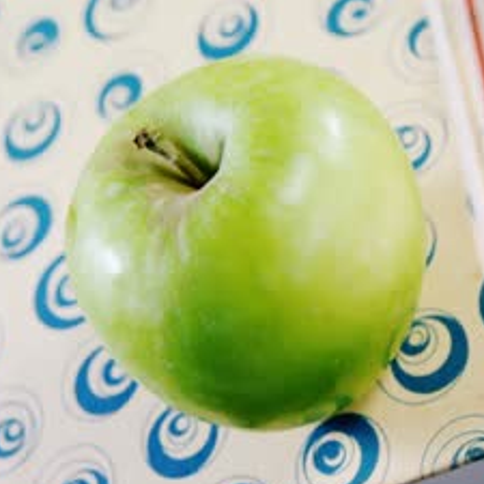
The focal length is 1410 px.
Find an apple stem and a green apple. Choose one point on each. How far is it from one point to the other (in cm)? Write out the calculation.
Apple stem: pixel (171, 155), depth ≈ 30.2 cm
Green apple: pixel (248, 244), depth ≈ 28.5 cm
Gap in the image plane ≈ 2.7 cm
Depth gap = 30.2 − 28.5 = 1.7 cm
Distance = √(gap in the image plane² + depth gap²) = √(2.7² + 1.7²) = 3.2 cm
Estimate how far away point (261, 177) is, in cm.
28.9
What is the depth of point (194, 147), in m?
0.306
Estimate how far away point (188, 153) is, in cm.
30.9
